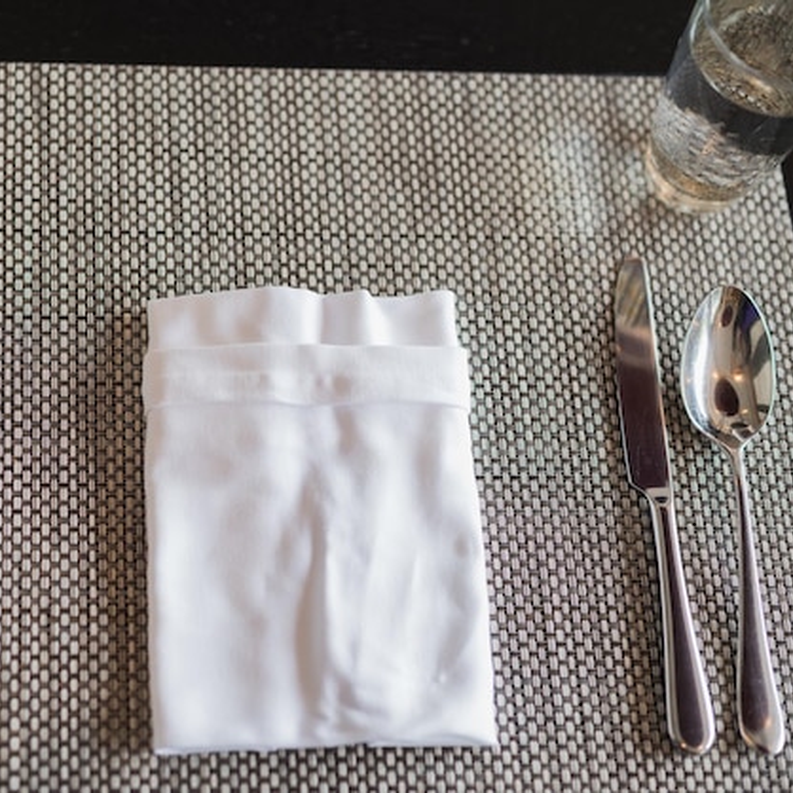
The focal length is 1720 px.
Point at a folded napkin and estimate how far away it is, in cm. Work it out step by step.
Location: (313, 524)
Opposite edges: (291, 289), (332, 744)
Size in the image = √((332 − 291)² + (744 − 289)²) = 457 px
Actual size ≈ 18.2 cm
Depth = focal length × actual size ÷ size in the image = 1720 × 18.2 ÷ 457 = 68.5 cm
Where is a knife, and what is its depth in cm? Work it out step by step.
Location: (661, 505)
Opposite edges: (623, 262), (695, 752)
Size in the image = √((695 − 623)² + (752 − 262)²) = 495 px
Actual size ≈ 20.7 cm
Depth = focal length × actual size ÷ size in the image = 1720 × 20.7 ÷ 495 = 71.9 cm
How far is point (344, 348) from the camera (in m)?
0.70
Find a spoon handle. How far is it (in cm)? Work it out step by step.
Location: (754, 632)
Opposite edges: (738, 450), (761, 750)
Size in the image = √((761 − 738)² + (750 − 450)²) = 301 px
Actual size ≈ 12.1 cm
Depth = focal length × actual size ÷ size in the image = 1720 × 12.1 ÷ 301 = 69.1 cm
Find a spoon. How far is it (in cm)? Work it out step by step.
Location: (731, 424)
Opposite edges: (723, 287), (769, 754)
Size in the image = √((769 − 723)² + (754 − 287)²) = 469 px
Actual size ≈ 20.0 cm
Depth = focal length × actual size ÷ size in the image = 1720 × 20.0 ÷ 469 = 73.3 cm
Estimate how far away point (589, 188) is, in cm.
77.8
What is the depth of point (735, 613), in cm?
71.1
